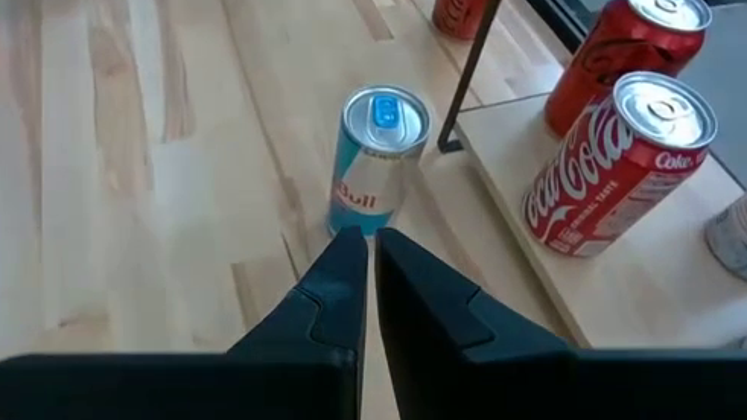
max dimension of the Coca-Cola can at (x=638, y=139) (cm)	12.9
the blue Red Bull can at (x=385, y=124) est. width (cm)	4.8
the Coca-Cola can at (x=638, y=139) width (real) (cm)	6.3
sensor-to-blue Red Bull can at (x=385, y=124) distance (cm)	28.7
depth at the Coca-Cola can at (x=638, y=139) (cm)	25.2
